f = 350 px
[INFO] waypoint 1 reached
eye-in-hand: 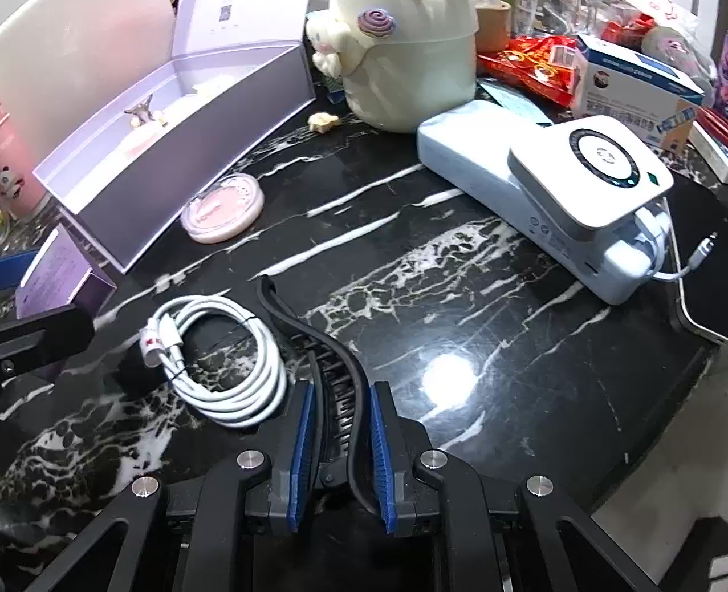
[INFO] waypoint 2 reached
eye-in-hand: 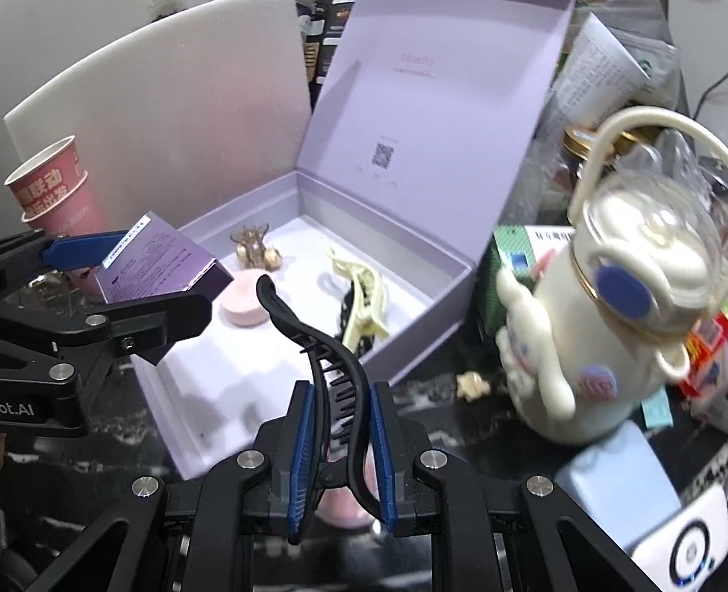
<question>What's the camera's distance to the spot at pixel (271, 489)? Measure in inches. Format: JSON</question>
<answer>{"estimate_in": 3}</answer>
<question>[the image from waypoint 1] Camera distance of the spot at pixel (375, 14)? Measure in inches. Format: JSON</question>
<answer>{"estimate_in": 6}</answer>
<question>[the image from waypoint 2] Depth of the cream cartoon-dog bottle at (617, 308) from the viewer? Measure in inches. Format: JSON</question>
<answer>{"estimate_in": 4}</answer>
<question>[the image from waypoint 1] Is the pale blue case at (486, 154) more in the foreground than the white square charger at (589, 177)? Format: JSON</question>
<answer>{"estimate": false}</answer>
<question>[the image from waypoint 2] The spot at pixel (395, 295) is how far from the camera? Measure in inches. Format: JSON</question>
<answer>{"estimate_in": 12}</answer>
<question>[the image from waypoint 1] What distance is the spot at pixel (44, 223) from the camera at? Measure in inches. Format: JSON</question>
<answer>{"estimate_in": 11}</answer>
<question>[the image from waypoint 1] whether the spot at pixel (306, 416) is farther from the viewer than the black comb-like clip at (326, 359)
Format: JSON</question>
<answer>{"estimate": false}</answer>
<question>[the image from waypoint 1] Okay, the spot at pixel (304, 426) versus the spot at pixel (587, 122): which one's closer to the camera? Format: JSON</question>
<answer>{"estimate": "spot at pixel (304, 426)"}</answer>
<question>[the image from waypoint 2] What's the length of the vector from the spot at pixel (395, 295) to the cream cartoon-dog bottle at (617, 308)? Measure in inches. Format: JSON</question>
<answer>{"estimate_in": 8}</answer>
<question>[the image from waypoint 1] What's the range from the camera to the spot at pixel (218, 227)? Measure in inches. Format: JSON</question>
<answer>{"estimate_in": 8}</answer>
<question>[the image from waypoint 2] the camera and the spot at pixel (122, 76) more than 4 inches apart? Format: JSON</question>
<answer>{"estimate": true}</answer>
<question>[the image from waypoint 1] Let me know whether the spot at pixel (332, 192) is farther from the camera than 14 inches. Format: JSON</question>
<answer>{"estimate": false}</answer>
